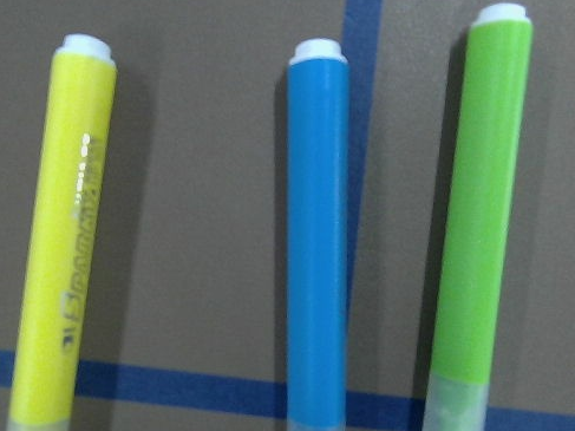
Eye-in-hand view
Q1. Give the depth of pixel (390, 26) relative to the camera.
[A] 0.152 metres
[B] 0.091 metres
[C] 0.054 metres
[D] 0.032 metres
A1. A

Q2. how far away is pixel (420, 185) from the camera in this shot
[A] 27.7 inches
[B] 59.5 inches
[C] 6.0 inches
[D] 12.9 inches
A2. C

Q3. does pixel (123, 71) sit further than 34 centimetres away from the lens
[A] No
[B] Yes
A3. A

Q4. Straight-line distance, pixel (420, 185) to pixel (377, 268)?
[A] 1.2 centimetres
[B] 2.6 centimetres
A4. B

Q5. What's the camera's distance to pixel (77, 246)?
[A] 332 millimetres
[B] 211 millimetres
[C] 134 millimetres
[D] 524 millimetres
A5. C

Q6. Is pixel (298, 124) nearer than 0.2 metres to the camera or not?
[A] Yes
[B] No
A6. A

